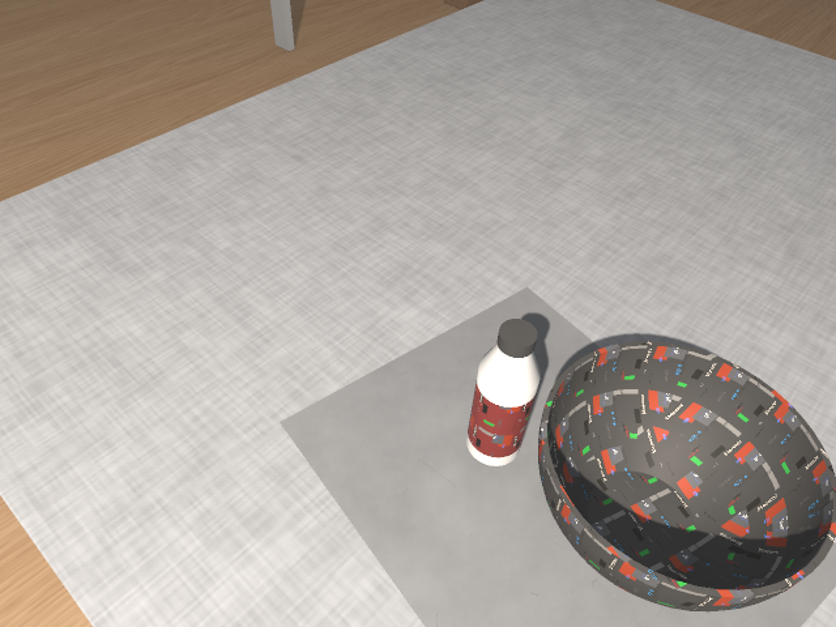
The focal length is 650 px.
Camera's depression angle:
46 degrees
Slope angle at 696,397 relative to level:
72 degrees
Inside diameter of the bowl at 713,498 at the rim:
206 millimetres
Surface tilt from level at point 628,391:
67 degrees
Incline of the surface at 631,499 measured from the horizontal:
0 degrees
